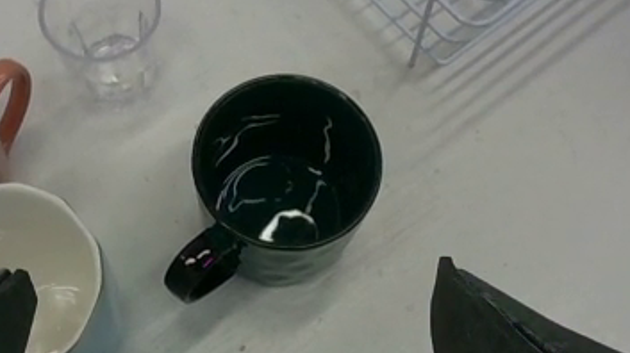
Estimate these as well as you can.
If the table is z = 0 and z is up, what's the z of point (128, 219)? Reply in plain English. Measured up from the table, point (128, 219) is at 0 millimetres.
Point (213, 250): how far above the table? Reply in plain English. Relative to the table, the height of point (213, 250) is 71 millimetres.
